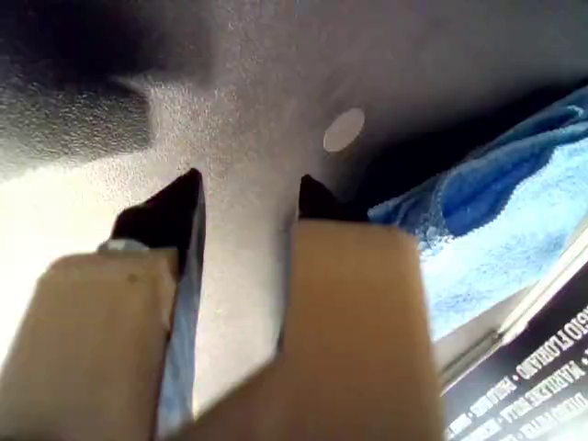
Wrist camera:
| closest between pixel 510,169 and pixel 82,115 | pixel 82,115 |
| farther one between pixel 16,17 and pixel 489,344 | pixel 489,344 |
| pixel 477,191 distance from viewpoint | 14.9 centimeters |
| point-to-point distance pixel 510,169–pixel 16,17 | 14.2 centimeters |
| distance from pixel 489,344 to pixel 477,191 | 69.9 centimeters |
